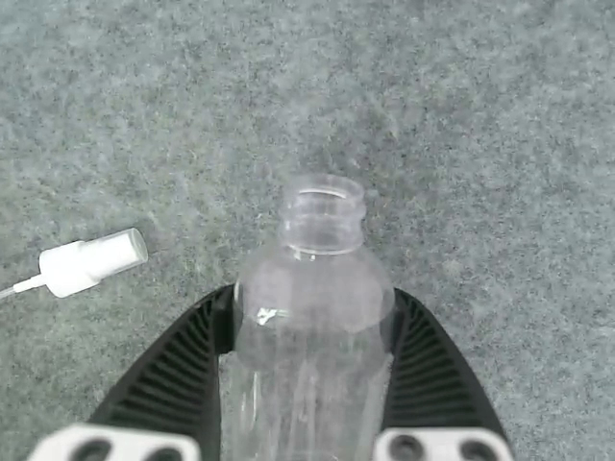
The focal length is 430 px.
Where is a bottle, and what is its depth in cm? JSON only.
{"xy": [314, 331], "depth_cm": 12.0}
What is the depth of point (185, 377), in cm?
9.4
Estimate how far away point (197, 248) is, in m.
0.218
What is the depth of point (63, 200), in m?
0.219
